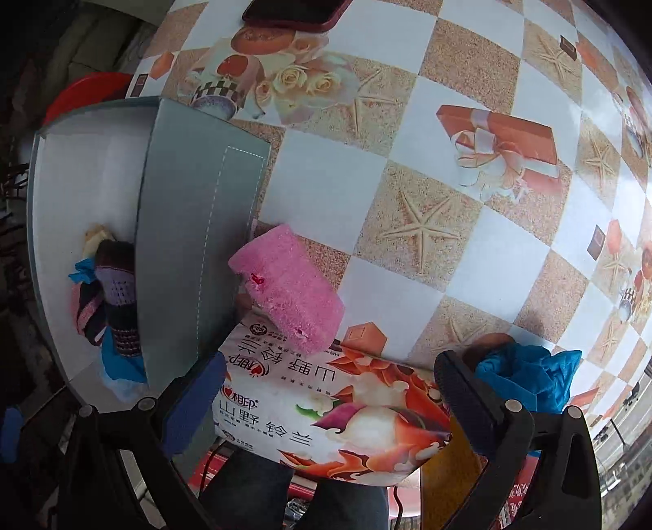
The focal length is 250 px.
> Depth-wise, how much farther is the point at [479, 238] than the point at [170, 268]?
4.6 cm.
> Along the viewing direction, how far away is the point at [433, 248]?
14.4 cm.
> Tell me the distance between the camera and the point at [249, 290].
12.4 cm.
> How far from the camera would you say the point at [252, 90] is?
12.8 cm.
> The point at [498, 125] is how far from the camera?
10.9 cm.
